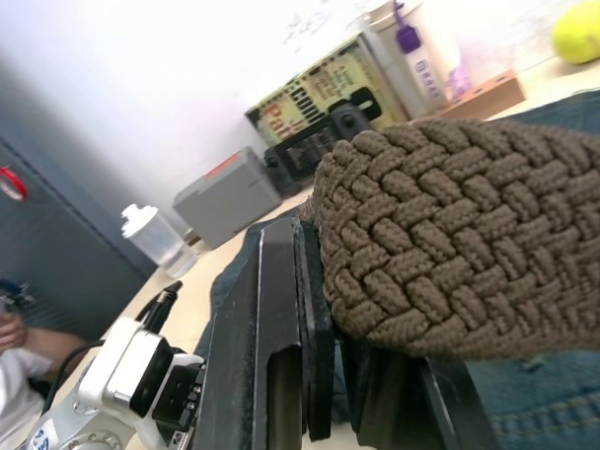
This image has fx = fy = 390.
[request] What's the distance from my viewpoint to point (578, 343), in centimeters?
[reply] 5.8 centimeters
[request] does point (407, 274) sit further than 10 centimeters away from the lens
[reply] No
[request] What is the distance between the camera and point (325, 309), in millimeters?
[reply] 62 millimeters
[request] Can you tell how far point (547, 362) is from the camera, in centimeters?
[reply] 22.2 centimeters
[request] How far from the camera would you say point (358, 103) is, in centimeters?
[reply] 68.9 centimeters
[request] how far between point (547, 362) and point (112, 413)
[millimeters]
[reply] 271 millimeters
